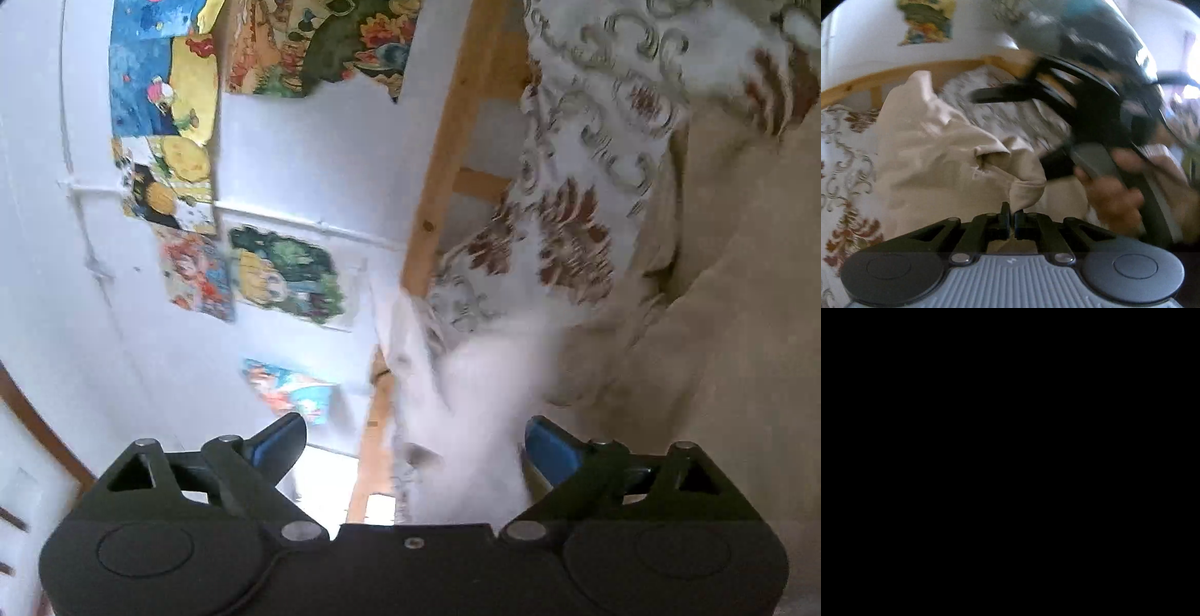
distance camera to the spot at (873, 140) - 39.0cm
direct distance the spot at (873, 162)–the spot at (873, 140) - 9.3cm
estimated 3D distance, the spot at (1022, 83) to the spot at (1095, 67) - 42.2cm
depth of the spot at (1095, 67) - 40.7cm
Euclidean distance the spot at (1078, 289) to the spot at (942, 84) - 76.2cm
the spot at (1057, 231) camera range - 8.0cm
depth at the spot at (1022, 83) - 12.4cm
